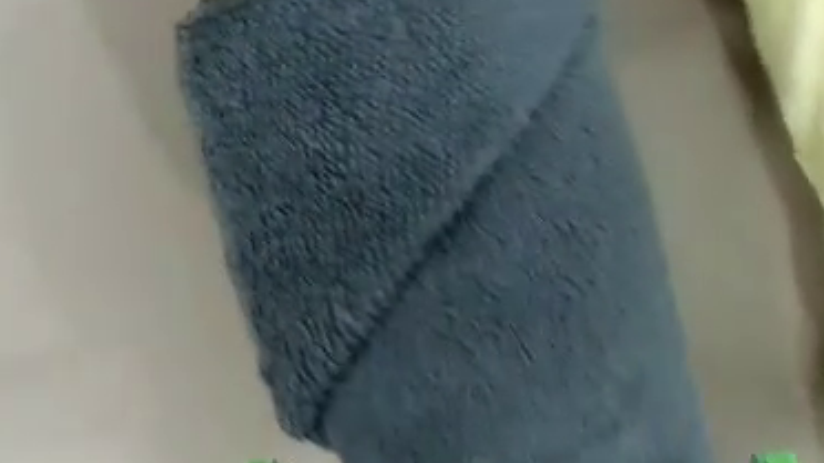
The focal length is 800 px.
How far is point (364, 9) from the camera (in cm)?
12.1
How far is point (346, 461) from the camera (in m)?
0.150
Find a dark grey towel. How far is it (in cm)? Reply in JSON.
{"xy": [468, 419], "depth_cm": 14.4}
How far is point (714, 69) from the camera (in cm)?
21.8
